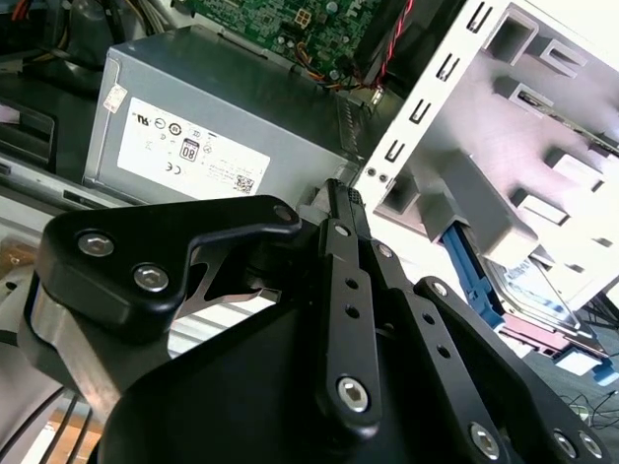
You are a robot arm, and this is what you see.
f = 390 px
Give me the depth of the spot at (579, 55). [centimetres] Use a full sentence.
The distance from the camera to the spot at (579, 55) is 29.7 cm.
In this picture, how far from the camera is the spot at (17, 44) in centimetres? Use a full sentence.
From the viewpoint of this photo, the spot at (17, 44) is 28.8 cm away.
Say whether the spot at (362, 22) is located less than 70 cm from the camera that shot this. (Y/N)
Y
Can you tell how far the spot at (32, 386) is from the camera in centimetres? Use a full sentence.
The picture puts the spot at (32, 386) at a depth of 39.7 cm.
Which is nearest the camera out of the spot at (395, 154) and the spot at (588, 284)? Use a full sentence.
Between the spot at (395, 154) and the spot at (588, 284), the lens is nearest to the spot at (395, 154).
Next, the distance between the spot at (395, 154) and the spot at (362, 22). [centimetres] Use a full sentence.
The real-world distance between the spot at (395, 154) and the spot at (362, 22) is approximately 16.2 cm.
How far apart, point to point, are the spot at (44, 152) and the spot at (579, 55) in centimetres? Use a full sentence.
The spot at (44, 152) and the spot at (579, 55) sit about 37.7 cm from each other.
How far off is the spot at (588, 284) from the spot at (17, 44) in centimetres? Use a full sentence.
The actual distance between the spot at (17, 44) and the spot at (588, 284) is close to 60.5 cm.
